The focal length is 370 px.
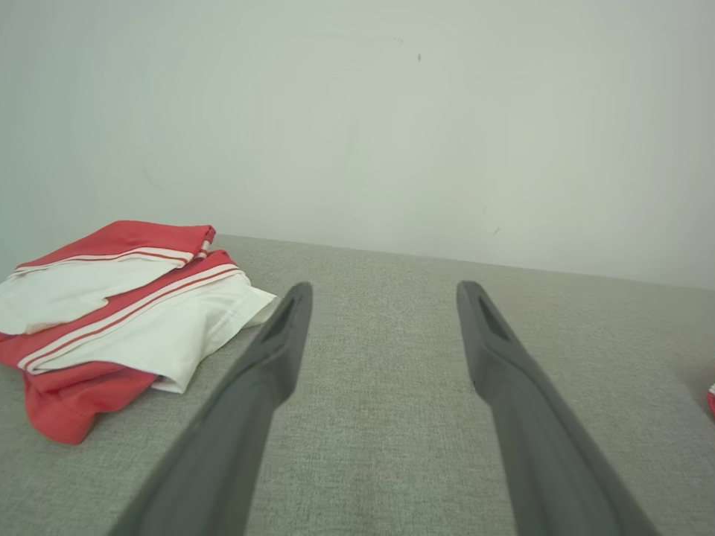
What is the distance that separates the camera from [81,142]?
0.59 m

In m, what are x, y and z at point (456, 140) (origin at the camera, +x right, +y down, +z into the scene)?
(0.160, -0.204, 0.574)

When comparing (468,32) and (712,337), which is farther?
(468,32)

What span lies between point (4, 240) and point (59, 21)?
394 mm

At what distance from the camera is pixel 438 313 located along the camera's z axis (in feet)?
1.11

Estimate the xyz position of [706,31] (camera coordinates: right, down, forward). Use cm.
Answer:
(53.2, -36.5, 49.8)

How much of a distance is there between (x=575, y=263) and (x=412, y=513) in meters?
0.63

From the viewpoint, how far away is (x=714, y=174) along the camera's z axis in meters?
0.58

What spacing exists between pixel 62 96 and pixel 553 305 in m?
0.75

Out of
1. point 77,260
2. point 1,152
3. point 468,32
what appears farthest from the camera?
point 1,152

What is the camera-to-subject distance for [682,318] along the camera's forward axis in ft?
1.27

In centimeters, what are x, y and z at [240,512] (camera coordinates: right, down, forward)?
(-2.1, 4.5, 6.4)

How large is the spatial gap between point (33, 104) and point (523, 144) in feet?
2.52

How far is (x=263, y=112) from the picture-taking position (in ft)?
1.86

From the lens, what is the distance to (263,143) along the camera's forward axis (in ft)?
1.92

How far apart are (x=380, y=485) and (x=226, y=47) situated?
58.9 centimetres

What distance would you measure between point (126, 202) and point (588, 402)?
2.324ft

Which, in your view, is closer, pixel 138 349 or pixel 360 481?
pixel 360 481

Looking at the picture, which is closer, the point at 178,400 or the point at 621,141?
the point at 178,400

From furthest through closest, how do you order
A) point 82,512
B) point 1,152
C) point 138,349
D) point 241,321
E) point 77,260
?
point 1,152
point 77,260
point 241,321
point 138,349
point 82,512

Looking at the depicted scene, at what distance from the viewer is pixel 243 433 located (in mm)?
67

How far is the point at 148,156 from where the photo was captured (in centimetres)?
59.7

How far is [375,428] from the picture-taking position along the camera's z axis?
0.733ft
